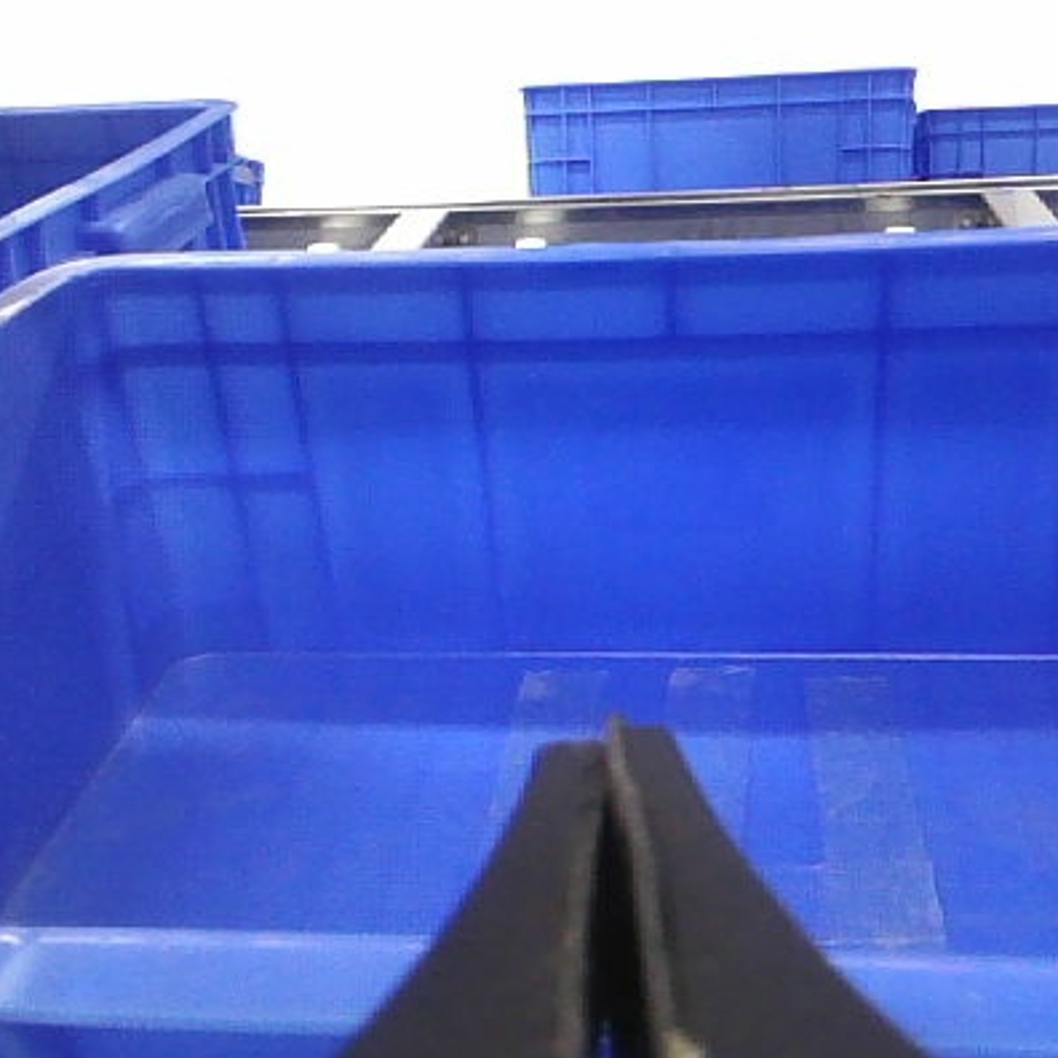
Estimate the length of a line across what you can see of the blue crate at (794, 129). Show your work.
Actual span ≈ 41.8 cm
Opposite edges: (531, 143), (912, 123)
Span in pixels = √((912 − 531)² + (143 − 123)²) = 382 px
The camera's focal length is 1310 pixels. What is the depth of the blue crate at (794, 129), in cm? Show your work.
Depth = focal length × actual span ÷ span in pixels = 1310 × 41.8 ÷ 382 = 143.3 cm
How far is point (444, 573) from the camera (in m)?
0.49
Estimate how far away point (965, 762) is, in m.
0.44
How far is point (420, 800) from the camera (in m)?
0.44
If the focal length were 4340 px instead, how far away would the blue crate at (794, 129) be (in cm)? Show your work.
Depth = focal length × actual span ÷ span in pixels = 4340 × 41.8 ÷ 382 = 474.9 cm
